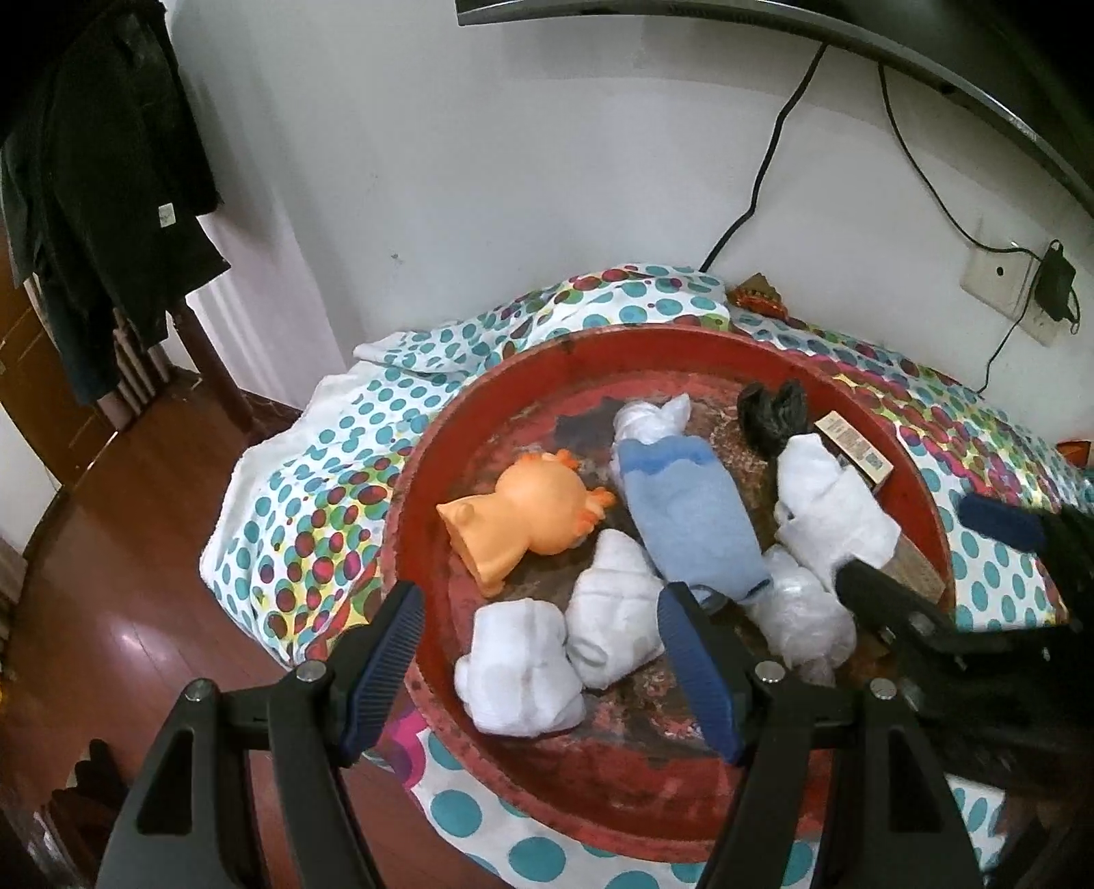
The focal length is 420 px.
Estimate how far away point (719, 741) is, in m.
0.06
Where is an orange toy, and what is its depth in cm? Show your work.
Position in the image: (541, 507)
Opposite edges: (502, 473), (554, 554)
Apparent size = √((554 - 502)² + (554 - 473)²) = 96 px
Actual size ≈ 4.8 cm
Distance from the camera = focal length × actual size / apparent size = 420 × 4.8 / 96 = 21.0 cm
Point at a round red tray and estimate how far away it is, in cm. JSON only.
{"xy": [632, 782], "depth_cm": 14.5}
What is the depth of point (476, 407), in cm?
26.5
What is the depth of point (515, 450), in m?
0.28
